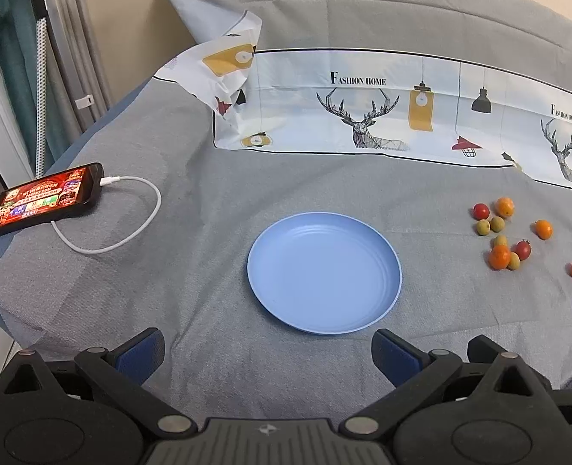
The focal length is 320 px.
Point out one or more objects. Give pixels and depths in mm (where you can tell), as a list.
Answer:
- white printed cloth (387, 109): 688 mm
- black smartphone (44, 199): 269 mm
- white charging cable (134, 234)
- grey fabric-covered bed (194, 208): 456 mm

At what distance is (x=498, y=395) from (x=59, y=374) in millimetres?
125

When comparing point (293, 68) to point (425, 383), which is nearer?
point (425, 383)

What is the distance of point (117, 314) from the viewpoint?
27.0 centimetres

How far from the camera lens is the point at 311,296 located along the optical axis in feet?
1.27

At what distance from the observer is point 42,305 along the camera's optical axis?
0.21 m

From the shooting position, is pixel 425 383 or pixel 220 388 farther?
pixel 220 388

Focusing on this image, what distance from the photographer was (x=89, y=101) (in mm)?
662

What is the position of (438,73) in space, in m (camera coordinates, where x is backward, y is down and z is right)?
(-0.615, -0.375, 0.356)

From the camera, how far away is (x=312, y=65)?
0.64 meters

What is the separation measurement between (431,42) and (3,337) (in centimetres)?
139.8

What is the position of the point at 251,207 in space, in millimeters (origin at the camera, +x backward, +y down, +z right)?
(-504, -40, -54)

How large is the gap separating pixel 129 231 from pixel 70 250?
0.237 feet

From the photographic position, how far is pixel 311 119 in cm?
70.4

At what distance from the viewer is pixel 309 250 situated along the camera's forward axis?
0.44 m

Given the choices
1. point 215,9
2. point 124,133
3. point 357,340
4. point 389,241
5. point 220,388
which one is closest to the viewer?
point 220,388

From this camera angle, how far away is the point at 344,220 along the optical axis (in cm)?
46.0

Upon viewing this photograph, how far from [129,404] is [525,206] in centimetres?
70.3
